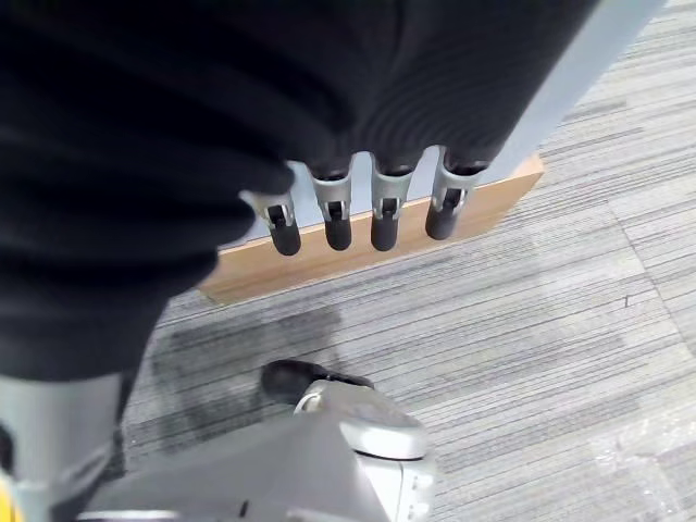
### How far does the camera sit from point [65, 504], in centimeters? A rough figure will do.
Approx. 12 cm.

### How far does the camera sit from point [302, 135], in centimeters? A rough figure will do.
Approx. 7 cm.

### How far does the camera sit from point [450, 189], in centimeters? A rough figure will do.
Approx. 16 cm.

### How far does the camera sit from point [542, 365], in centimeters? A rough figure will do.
Approx. 56 cm.

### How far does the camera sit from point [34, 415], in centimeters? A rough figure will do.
Approx. 10 cm.

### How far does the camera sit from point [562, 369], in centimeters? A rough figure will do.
Approx. 56 cm.

